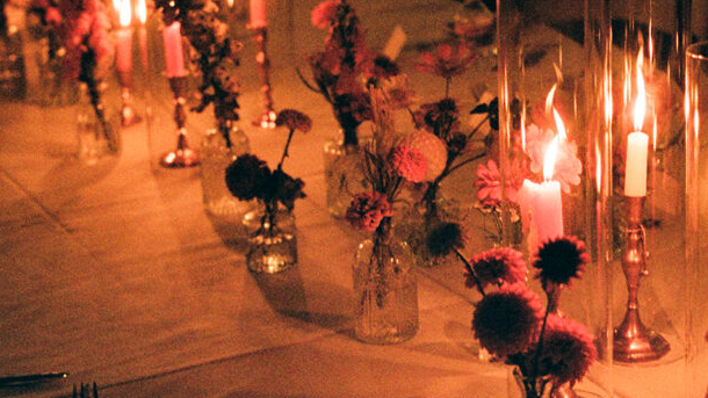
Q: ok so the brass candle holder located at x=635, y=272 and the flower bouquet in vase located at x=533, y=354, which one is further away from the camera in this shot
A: The brass candle holder is farther.
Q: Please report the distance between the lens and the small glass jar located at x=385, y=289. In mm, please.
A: The depth is 1702 mm.
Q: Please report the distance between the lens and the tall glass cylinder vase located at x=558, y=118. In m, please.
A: The tall glass cylinder vase located at x=558, y=118 sits about 1.561 m away.
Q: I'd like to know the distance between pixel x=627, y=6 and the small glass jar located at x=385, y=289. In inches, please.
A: It's about 12.5 in.
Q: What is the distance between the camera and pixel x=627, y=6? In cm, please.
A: Pixel x=627, y=6 sits about 162.7 cm away.
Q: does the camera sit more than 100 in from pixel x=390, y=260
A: No.
